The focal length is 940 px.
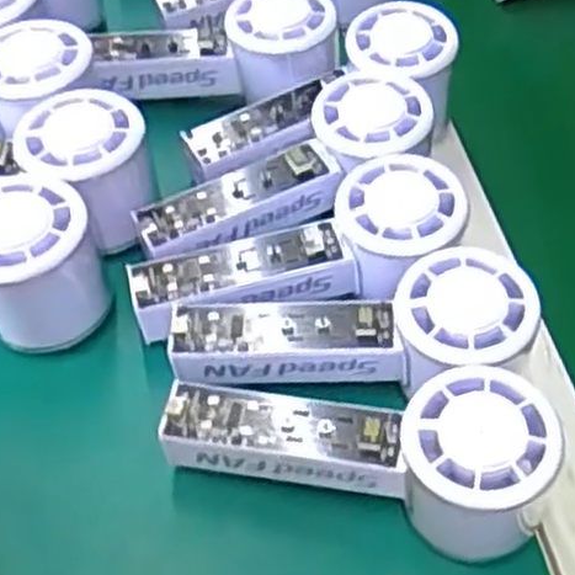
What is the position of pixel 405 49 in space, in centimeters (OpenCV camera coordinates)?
(6.1, -12.2, 47.9)

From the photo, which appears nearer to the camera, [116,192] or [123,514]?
[123,514]

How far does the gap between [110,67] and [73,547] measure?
25.0 cm

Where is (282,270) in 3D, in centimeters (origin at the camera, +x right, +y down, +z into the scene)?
(-0.2, -0.8, 41.3)

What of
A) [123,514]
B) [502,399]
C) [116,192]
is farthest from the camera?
[116,192]

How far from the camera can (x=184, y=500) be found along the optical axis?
1.280 feet

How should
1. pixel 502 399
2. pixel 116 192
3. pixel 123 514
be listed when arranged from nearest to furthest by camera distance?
pixel 502 399 < pixel 123 514 < pixel 116 192

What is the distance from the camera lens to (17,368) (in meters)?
0.423

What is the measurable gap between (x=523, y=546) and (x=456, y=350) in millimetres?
83

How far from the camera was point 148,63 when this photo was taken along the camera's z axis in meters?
0.501

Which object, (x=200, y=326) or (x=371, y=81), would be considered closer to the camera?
(x=200, y=326)

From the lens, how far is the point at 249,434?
0.364 m

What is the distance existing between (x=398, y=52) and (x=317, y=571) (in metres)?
0.260

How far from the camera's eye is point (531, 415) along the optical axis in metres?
0.341

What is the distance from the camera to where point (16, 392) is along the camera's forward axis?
0.419 metres

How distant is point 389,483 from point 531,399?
0.210 ft

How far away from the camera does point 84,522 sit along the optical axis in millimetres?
389

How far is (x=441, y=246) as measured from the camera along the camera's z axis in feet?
1.298

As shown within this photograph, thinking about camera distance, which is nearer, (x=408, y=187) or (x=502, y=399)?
(x=502, y=399)

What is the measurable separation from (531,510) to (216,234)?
7.27 inches

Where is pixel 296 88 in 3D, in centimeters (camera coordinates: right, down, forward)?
(0.5, -10.4, 49.1)

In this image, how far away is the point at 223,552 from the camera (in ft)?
1.238

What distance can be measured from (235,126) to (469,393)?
0.197 meters
